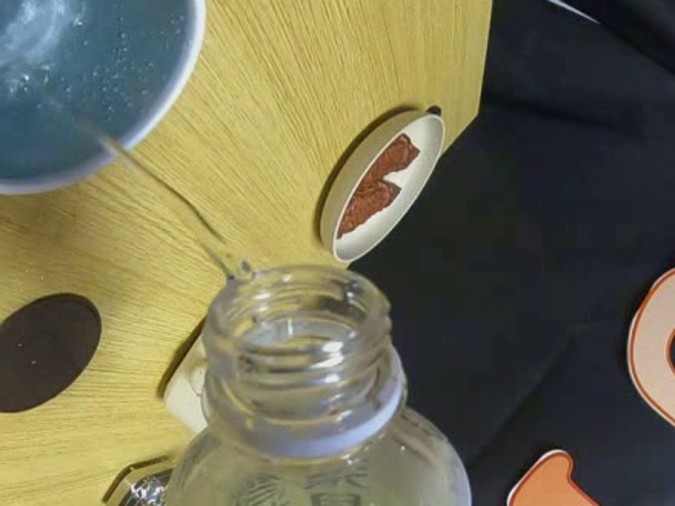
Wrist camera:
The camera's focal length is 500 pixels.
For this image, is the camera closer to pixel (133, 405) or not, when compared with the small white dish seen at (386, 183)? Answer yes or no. yes
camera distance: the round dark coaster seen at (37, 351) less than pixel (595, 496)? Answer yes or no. yes
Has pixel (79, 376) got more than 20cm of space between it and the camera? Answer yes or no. yes
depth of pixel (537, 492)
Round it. roughly 58cm
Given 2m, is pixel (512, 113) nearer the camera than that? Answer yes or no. yes
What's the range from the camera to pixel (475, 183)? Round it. roughly 78cm
